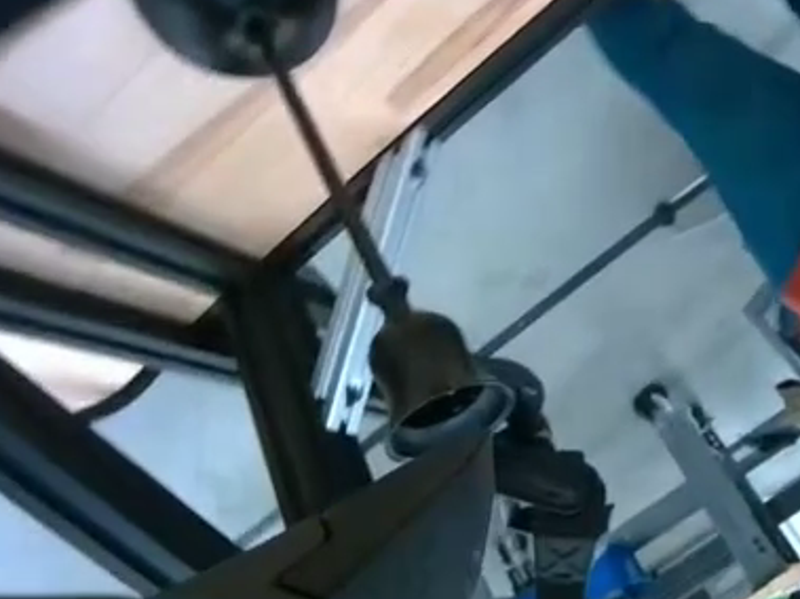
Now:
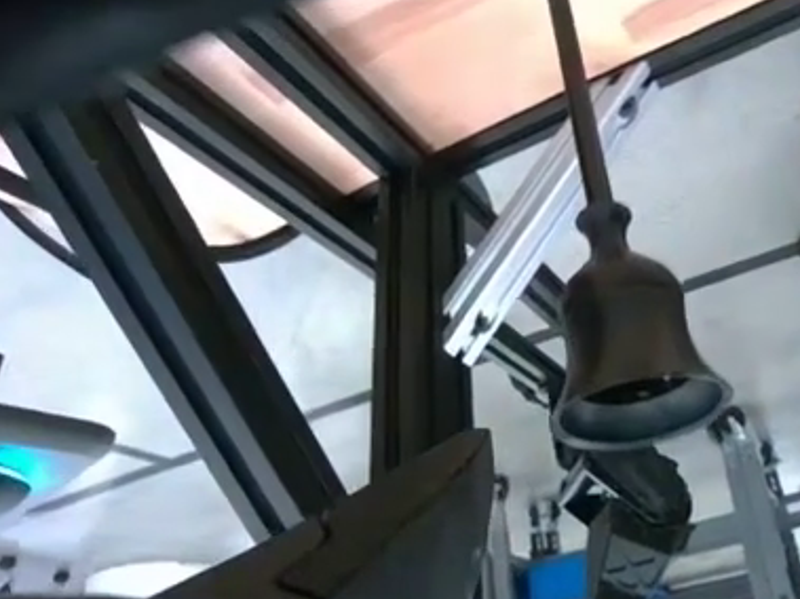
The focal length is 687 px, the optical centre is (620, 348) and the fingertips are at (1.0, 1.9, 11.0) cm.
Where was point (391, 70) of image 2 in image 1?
[195, 204]
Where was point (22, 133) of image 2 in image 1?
out of view
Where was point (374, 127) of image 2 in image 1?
[196, 256]
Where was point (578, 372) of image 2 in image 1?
[392, 409]
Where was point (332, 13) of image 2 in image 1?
[120, 173]
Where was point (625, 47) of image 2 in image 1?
[397, 120]
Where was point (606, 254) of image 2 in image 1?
[394, 317]
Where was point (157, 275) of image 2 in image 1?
[35, 451]
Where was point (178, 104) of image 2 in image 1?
out of view
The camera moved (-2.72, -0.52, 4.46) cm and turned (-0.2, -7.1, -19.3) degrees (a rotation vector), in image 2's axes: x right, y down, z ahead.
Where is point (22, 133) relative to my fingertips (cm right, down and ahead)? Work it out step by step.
Match in image 1: out of view, so can't triangulate
Depth ≈ 16.3 cm
Right of the camera ≈ -14.4 cm
Down from the camera ≈ -5.2 cm
From the fingertips = (right, down, depth) - fingertips = (-14.4, -5.2, 16.3) - (1.0, 1.9, 11.0) = (-15.4, -7.1, 5.3) cm
Would the fingertips close on that exact spot? no
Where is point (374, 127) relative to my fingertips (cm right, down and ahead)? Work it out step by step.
Match in image 1: (196, 256)
Lens distortion: small, but the parallax is too slight for a reliable depth
Depth ≈ 29.4 cm
Right of the camera = (x - centre x) * depth / focal length = (374 - 620) * 29.4 / 687 = -10.5 cm
Down from the camera = (y - centre y) * depth / focal length = (127 - 348) * 29.4 / 687 = -9.5 cm
From the fingertips = (right, down, depth) - fingertips = (-10.5, -9.5, 29.4) - (1.0, 1.9, 11.0) = (-11.5, -11.4, 18.4) cm
Would the fingertips close on that exact spot? no
